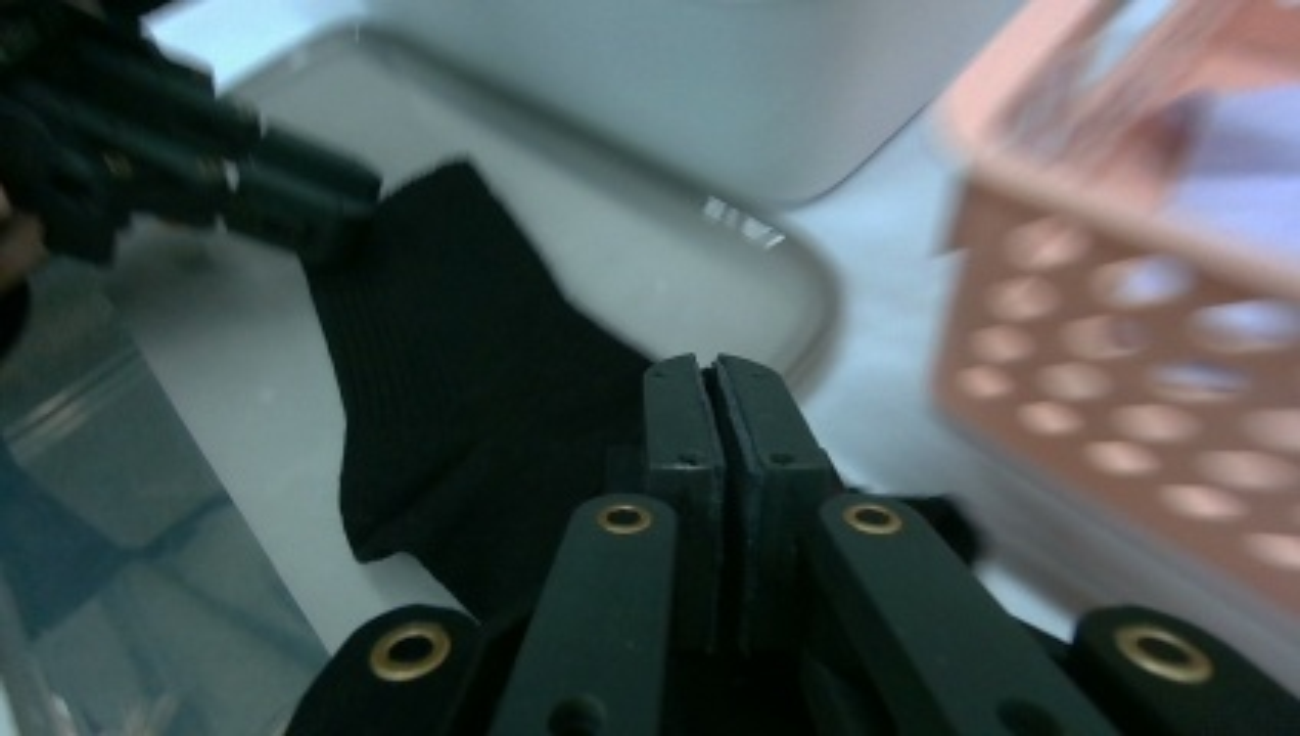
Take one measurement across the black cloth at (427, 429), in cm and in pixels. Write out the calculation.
Physical size ≈ 8.4 cm
Edges: (341, 507), (567, 304)
Apparent size = sqrt((567 - 341)^2 + (507 - 304)^2) = 304 px
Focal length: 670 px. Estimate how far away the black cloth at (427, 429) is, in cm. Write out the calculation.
Depth = focal length * physical size / apparent size = 670 * 8.4 / 304 = 18.5 cm
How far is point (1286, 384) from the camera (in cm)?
10.0
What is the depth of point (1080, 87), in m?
0.146
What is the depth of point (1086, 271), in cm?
11.1
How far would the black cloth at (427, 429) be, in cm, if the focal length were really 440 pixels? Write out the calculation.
Depth = focal length * physical size / apparent size = 440 * 8.4 / 304 = 12.2 cm
